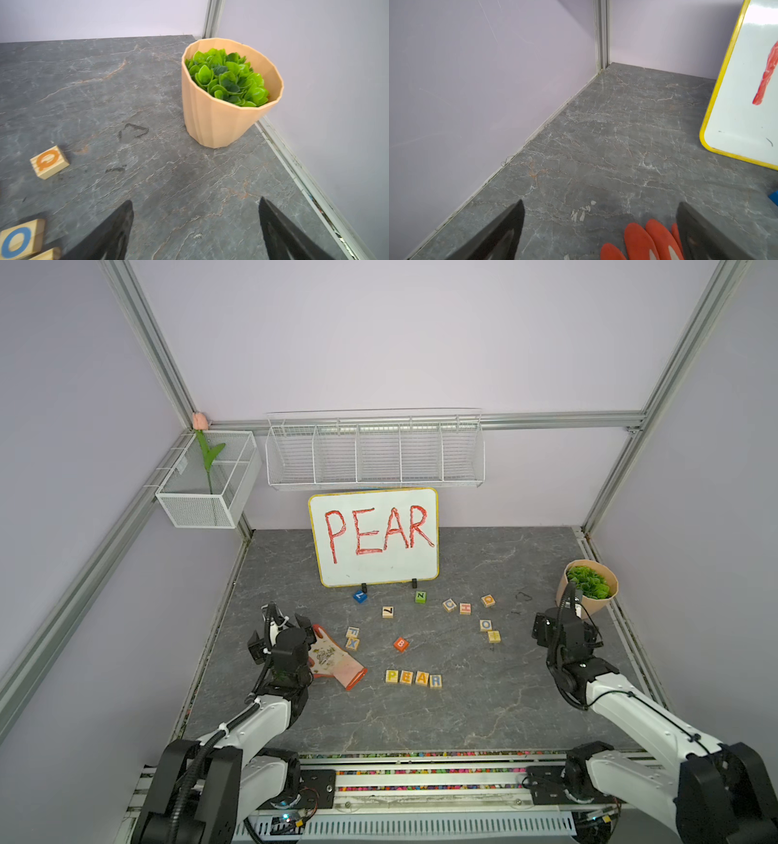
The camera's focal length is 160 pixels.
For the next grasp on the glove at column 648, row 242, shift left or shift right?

right

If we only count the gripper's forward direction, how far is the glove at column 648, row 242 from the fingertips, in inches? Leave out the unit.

1.1

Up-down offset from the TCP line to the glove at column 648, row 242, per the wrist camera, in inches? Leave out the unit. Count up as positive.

-3.3

